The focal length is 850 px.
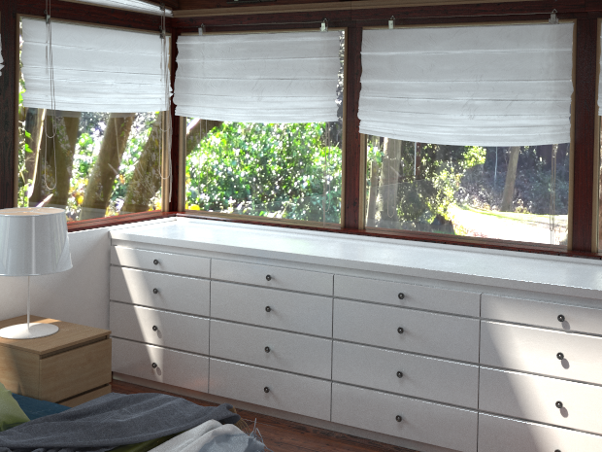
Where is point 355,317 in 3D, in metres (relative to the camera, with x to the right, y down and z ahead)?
(0.27, 0.44, 4.25)

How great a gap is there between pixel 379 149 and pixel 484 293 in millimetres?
1300

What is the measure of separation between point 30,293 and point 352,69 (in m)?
2.16

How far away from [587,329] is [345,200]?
5.92ft

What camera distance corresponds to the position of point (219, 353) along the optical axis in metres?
4.74

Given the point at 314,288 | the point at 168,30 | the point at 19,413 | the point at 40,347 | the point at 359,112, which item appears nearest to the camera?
the point at 19,413

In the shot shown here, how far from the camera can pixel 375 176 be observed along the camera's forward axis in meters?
4.91

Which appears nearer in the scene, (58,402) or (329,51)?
(58,402)

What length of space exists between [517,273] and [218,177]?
2291 millimetres

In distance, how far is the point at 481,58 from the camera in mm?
4400

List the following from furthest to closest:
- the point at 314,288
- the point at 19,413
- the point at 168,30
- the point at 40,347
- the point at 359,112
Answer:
the point at 168,30, the point at 359,112, the point at 314,288, the point at 40,347, the point at 19,413

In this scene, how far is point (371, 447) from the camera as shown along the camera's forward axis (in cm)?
422

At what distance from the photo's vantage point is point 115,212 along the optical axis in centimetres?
533

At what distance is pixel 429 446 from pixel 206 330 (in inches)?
54.3

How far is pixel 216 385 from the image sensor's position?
4.78 metres

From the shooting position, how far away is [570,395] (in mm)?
3707

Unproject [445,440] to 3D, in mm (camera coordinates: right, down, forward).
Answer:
(676, 990, 4061)

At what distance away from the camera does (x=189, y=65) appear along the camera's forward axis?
18.0 ft

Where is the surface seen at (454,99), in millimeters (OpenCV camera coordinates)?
(831, -679, 4491)

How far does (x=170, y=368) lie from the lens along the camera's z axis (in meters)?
4.95

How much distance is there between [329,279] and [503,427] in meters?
1.08

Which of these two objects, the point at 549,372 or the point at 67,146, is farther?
the point at 67,146

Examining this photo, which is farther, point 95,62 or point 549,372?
point 95,62
